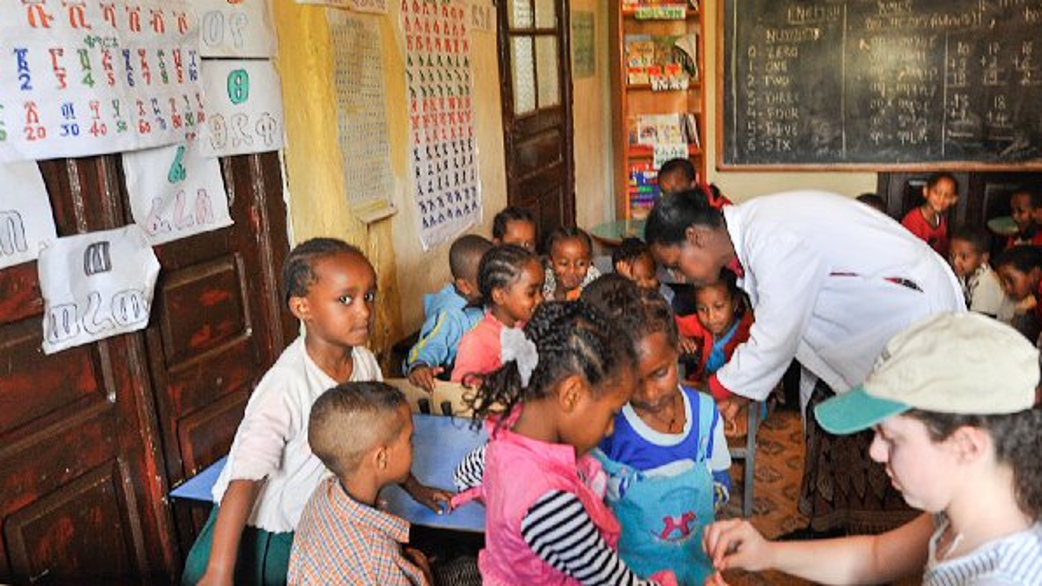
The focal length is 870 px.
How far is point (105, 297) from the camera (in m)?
1.927
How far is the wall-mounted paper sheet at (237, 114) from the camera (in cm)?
236.8
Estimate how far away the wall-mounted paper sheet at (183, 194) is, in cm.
216.0
